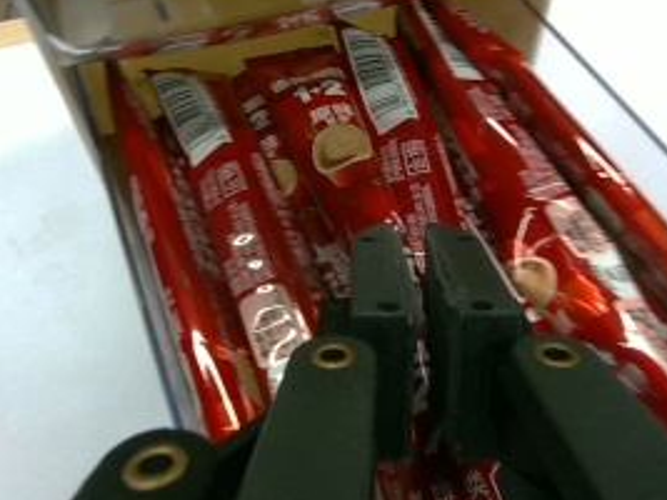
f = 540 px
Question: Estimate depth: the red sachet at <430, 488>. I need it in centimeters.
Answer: roughly 8.6 cm

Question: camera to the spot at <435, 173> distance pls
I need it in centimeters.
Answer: roughly 13.8 cm

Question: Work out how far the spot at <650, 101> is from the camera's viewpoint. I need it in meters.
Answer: roughly 0.246 m

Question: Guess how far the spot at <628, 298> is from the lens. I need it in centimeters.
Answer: roughly 11.4 cm

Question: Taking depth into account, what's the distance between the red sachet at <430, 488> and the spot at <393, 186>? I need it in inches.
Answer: roughly 3.0 in

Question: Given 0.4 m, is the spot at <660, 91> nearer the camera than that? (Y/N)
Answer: Y

